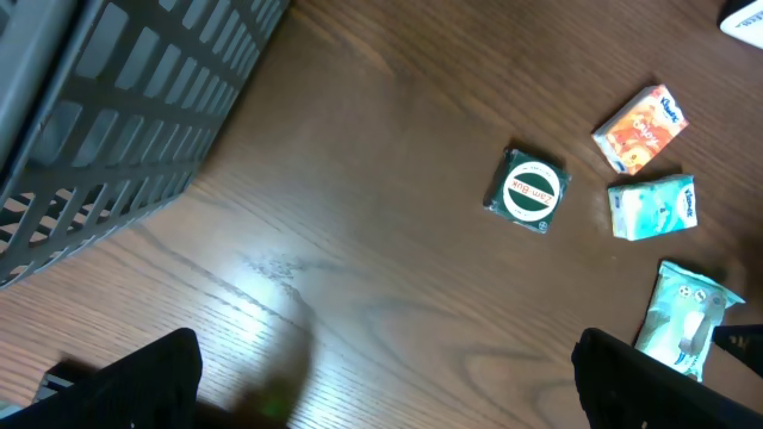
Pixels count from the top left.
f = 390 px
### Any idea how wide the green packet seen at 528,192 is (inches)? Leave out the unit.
2.4

